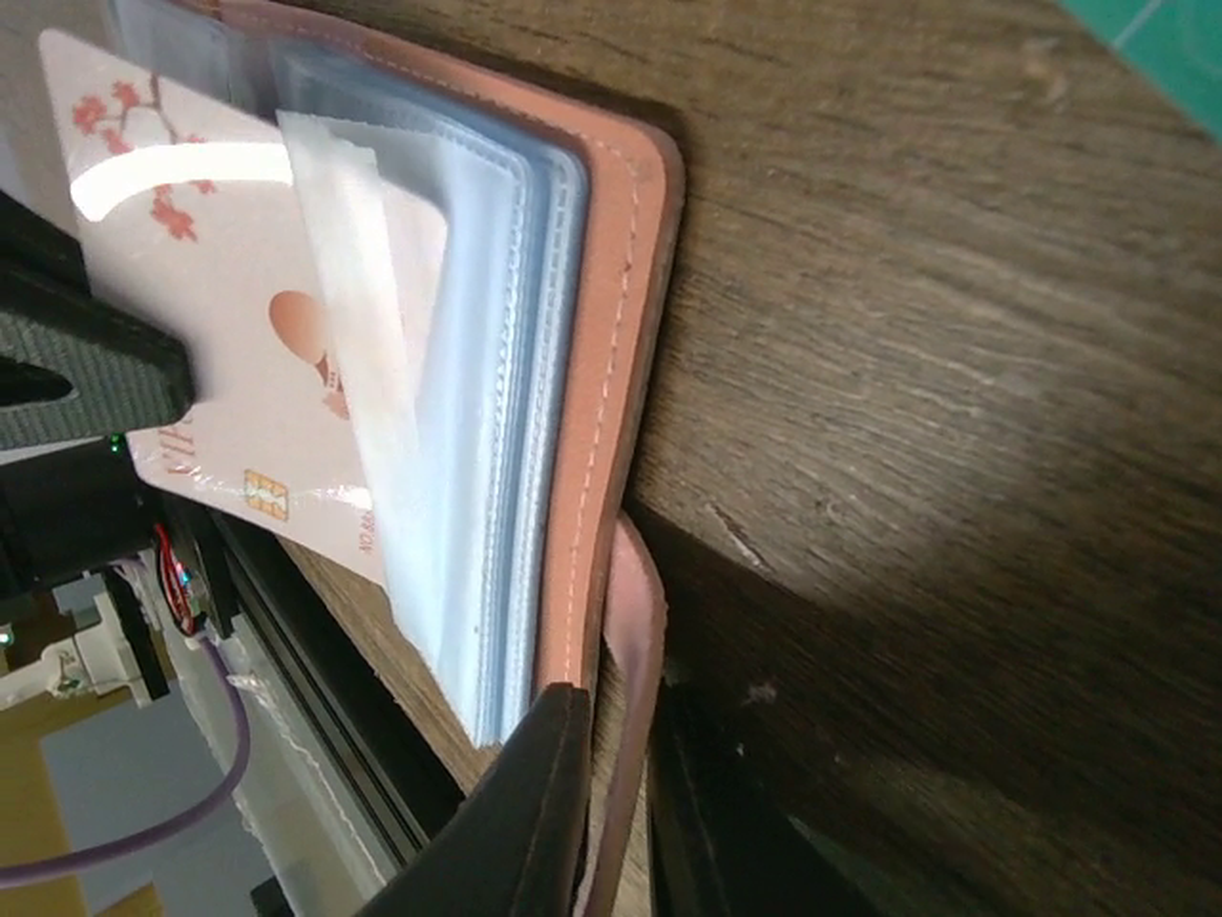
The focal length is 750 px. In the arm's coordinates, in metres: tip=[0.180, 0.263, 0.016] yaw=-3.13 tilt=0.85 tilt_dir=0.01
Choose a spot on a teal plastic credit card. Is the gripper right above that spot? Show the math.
Teal plastic credit card: at (1169, 39)
Going straight down, the gripper lands at: (656, 703)
Offset right in the image: about 0.039 m
Offset up in the image: about 0.075 m
Image right, in the arm's axes = (cos(yaw), sin(yaw)) = (cos(-3.13), sin(-3.13)) = (-1.000, -0.012)
Image up, in the arm's axes = (-sin(yaw), cos(yaw)) = (0.012, -1.000)
Move = offset right * image right + offset up * image up = 0.039 * (-1.000, -0.012) + 0.075 * (0.012, -1.000) = (-0.038, -0.075) m
New position = tip + move = (0.180, 0.263) + (-0.038, -0.075) = (0.142, 0.188) m
Distance to move = sqrt((-0.038)^2 + (-0.075)^2) = 0.084 m
Lined up (within 0.02 m)? 0.084 >= 0.02, so no
